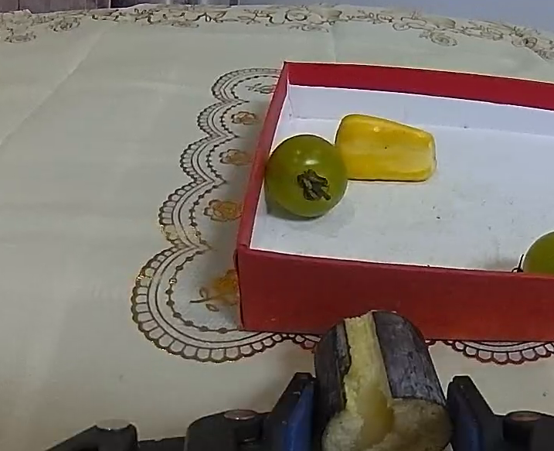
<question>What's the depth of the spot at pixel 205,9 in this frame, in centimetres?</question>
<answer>57.4 centimetres</answer>
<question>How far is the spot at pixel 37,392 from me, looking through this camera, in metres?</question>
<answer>0.170 metres</answer>
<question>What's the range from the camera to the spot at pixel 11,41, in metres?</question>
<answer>0.488 metres</answer>
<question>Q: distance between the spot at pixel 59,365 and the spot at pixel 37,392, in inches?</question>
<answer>0.5 inches</answer>
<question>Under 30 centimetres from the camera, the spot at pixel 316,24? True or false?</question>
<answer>false</answer>
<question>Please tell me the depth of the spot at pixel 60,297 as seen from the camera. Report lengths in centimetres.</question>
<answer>20.8 centimetres</answer>
